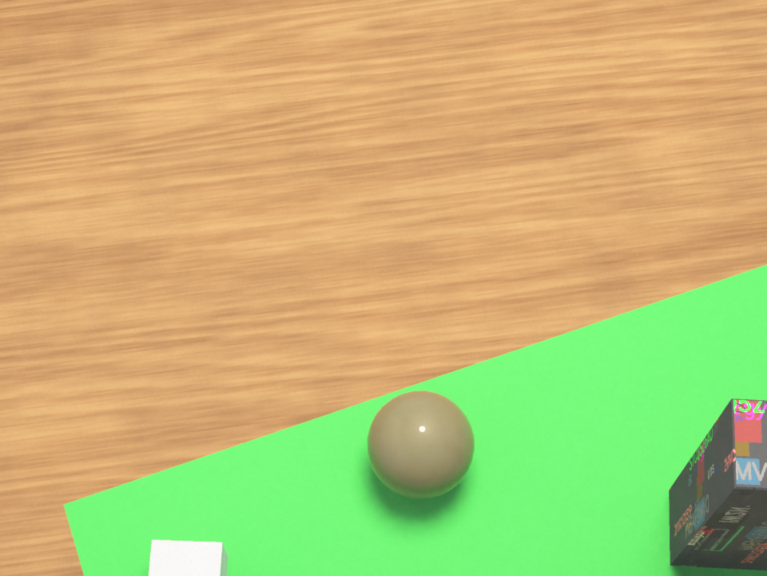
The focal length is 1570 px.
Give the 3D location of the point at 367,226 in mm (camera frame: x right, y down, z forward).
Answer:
(-9, -36, 905)

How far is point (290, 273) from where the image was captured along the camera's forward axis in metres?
0.894

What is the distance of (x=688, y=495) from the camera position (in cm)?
78.9

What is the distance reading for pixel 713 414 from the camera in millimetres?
864

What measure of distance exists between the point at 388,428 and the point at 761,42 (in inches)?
13.66

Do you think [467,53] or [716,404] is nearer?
[716,404]

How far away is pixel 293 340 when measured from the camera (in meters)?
0.879

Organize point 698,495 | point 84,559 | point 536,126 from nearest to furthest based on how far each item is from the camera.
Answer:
point 698,495 → point 84,559 → point 536,126

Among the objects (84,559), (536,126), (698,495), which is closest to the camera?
(698,495)

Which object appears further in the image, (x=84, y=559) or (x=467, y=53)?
(x=467, y=53)

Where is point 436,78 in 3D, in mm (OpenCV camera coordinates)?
(32, -126, 941)

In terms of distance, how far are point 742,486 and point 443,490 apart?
183 millimetres

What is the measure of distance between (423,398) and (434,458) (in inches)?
1.32

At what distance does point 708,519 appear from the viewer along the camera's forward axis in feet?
2.414

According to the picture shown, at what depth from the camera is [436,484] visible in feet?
2.648

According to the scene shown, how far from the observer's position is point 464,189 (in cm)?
91.4

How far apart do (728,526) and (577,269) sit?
201 millimetres

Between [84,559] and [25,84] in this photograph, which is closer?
[84,559]

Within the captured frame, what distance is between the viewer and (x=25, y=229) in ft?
2.965

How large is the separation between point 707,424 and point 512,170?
0.607 ft

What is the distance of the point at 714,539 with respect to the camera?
772 mm

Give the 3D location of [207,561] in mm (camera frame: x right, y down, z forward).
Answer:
(-89, 138, 796)

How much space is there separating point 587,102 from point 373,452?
26.3 centimetres
